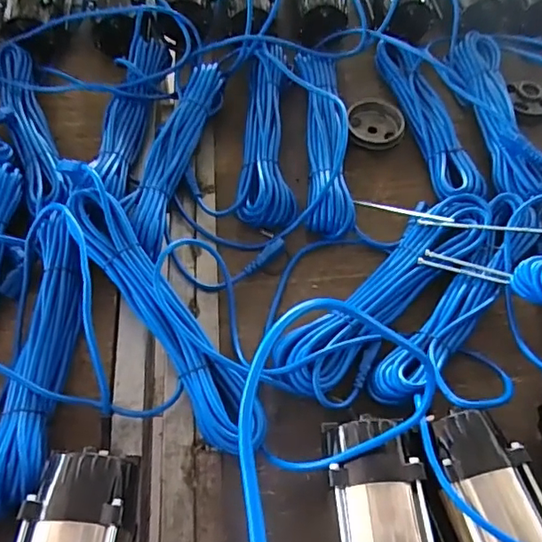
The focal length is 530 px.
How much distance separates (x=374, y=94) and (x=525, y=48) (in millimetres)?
266

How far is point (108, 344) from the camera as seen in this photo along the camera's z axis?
62.1 cm

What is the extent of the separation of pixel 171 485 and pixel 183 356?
0.427ft

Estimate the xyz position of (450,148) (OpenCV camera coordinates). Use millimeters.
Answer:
(259, -176, 762)

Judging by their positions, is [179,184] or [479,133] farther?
[479,133]

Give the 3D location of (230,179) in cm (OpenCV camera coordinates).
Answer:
(-5.9, -13.3, 77.5)

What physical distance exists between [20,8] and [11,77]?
130 mm

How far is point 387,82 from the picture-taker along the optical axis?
33.97 inches

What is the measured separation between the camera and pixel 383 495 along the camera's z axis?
470mm

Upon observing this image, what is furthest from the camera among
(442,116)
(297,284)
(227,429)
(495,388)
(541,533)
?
(442,116)

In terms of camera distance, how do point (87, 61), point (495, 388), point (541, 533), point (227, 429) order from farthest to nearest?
point (87, 61)
point (495, 388)
point (227, 429)
point (541, 533)

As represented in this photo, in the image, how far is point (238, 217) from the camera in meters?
0.729

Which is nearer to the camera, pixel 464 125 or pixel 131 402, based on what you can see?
pixel 131 402

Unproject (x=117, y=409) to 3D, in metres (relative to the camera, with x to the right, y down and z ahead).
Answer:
(-0.164, 0.147, 0.565)

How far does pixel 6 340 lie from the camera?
610 mm

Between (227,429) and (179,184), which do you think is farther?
(179,184)

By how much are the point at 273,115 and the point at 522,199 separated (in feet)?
1.193

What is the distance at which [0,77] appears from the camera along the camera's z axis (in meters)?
0.799

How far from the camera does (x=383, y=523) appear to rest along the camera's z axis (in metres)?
0.460

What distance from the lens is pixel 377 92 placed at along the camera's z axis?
86.6 centimetres

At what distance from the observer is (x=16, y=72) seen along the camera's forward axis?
2.681ft

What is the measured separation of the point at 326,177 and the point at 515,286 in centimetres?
27.1

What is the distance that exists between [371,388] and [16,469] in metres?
0.365
